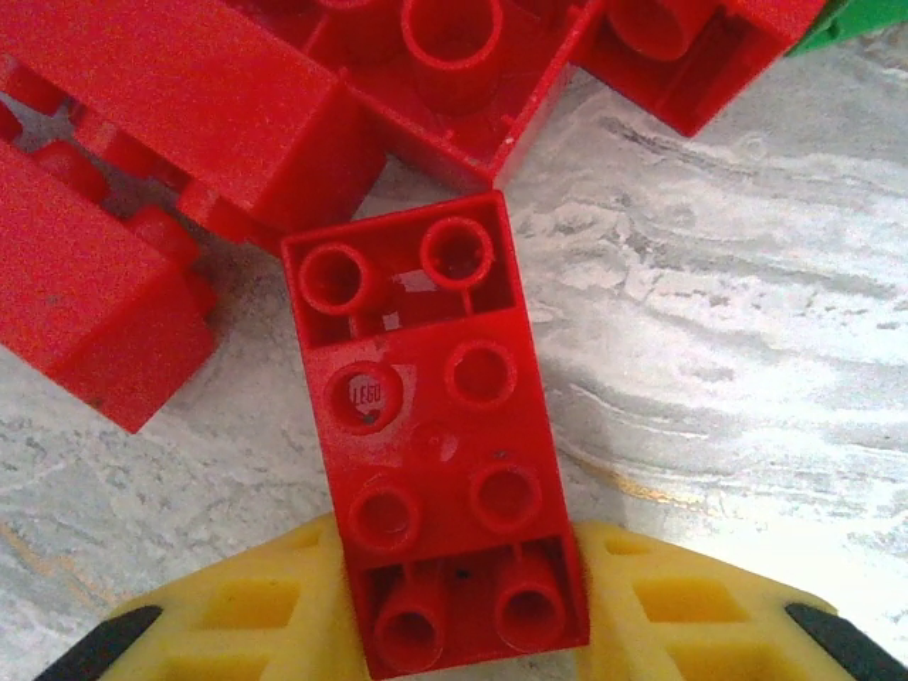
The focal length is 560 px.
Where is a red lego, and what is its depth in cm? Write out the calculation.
Pixel: (427, 427)
Opposite edges: (324, 463), (546, 417)
Apparent size = √((546 - 324)² + (463 - 417)²) = 227 px
True size ≈ 3.0 cm
Distance = focal length · true size / apparent size = 560 · 3.0 / 227 = 7.4 cm
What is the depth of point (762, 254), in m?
0.091
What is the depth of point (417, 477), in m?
0.074
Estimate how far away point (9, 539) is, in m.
0.098
